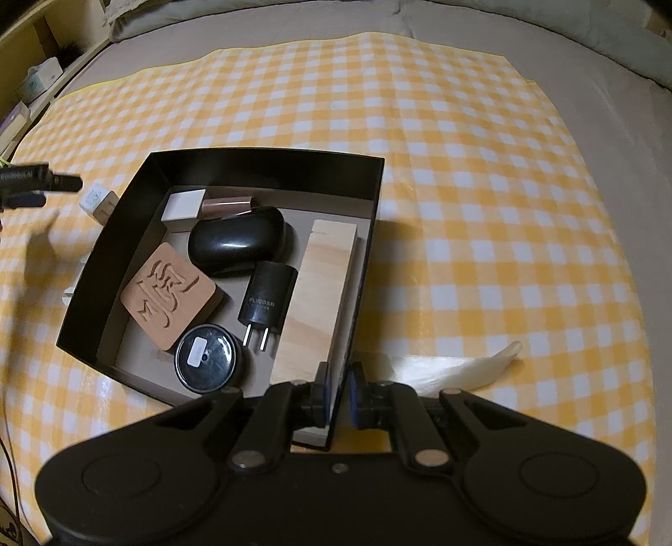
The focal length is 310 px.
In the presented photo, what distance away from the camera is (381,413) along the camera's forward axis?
9.4 cm

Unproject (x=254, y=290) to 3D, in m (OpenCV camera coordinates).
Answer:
(-0.057, 0.000, 0.203)

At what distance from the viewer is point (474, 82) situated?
32.6 cm

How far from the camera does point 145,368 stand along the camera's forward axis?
0.200 m

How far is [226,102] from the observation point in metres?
0.329

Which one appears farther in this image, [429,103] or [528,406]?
[429,103]

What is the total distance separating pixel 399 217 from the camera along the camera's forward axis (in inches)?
9.60

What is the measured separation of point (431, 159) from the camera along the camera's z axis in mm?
267

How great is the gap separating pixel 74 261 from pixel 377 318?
0.318m

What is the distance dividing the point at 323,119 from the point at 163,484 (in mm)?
333

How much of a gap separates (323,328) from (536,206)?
0.746ft

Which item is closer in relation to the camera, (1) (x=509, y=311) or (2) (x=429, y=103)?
(1) (x=509, y=311)

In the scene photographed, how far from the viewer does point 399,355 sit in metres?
0.202

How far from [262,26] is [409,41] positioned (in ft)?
1.004

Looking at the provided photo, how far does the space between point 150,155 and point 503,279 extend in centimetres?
30.1

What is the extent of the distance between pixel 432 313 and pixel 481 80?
35.4 cm

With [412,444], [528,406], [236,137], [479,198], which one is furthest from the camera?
[236,137]

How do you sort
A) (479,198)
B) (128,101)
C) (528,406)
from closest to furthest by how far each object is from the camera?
(528,406), (479,198), (128,101)

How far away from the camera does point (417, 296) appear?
218mm

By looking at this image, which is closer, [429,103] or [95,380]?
[95,380]

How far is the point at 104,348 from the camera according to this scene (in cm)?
18.8

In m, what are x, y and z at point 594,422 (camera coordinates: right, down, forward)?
(0.203, 0.105, 0.171)

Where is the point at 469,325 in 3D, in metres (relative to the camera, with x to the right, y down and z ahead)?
(0.091, 0.025, 0.208)
